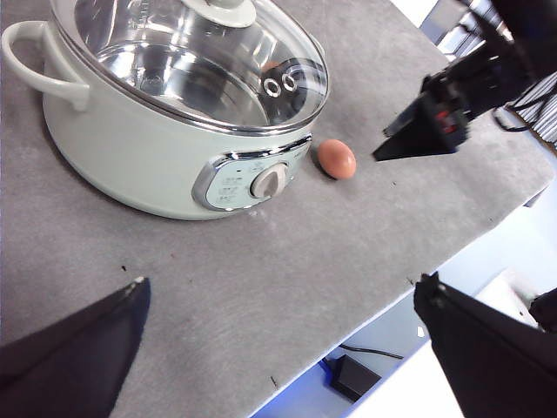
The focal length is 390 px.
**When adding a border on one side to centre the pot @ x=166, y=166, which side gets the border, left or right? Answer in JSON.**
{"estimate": "left"}

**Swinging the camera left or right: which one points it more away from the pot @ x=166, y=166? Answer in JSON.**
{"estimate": "right"}

